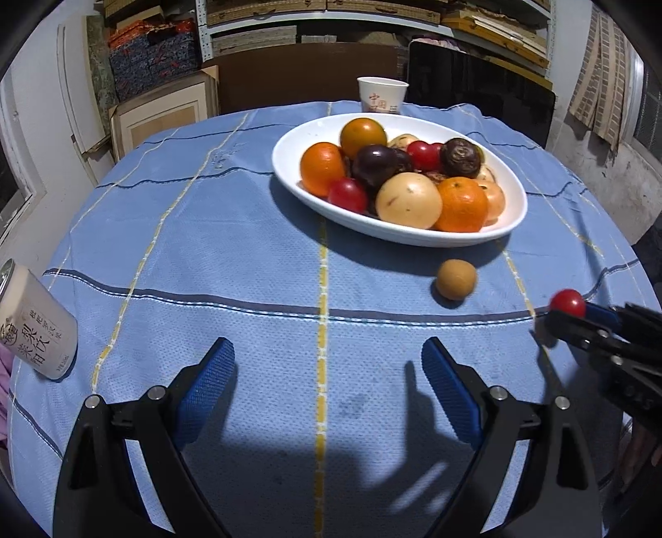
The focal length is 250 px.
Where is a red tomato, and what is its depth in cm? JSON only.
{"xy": [348, 195], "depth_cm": 16.6}
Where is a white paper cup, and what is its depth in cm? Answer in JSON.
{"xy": [380, 94], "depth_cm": 27.6}
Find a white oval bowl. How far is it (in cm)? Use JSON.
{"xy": [325, 129], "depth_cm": 27.8}
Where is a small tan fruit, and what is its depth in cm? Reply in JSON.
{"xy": [456, 281], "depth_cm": 13.8}
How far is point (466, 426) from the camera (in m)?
0.06
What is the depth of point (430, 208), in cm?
14.6
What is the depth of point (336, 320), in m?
0.15
